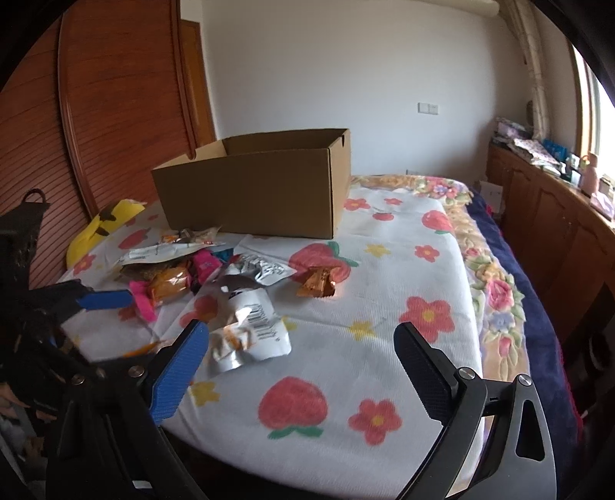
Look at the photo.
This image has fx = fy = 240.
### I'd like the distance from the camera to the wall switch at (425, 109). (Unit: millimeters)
1422

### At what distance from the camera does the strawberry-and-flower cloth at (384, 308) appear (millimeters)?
210

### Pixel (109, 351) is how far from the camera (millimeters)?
178

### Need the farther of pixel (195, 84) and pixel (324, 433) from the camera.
pixel (195, 84)

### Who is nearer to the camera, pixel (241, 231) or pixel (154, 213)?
pixel (241, 231)

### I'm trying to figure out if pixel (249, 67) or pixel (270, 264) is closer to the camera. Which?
pixel (270, 264)

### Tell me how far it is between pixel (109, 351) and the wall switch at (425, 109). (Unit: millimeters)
2124

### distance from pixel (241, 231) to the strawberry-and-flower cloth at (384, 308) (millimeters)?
234

